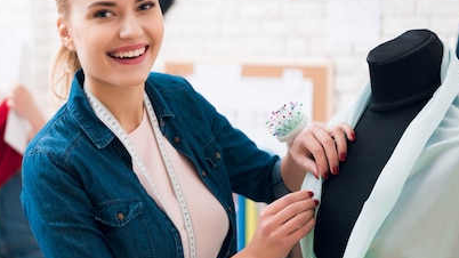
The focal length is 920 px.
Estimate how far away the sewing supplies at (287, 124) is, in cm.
169.2
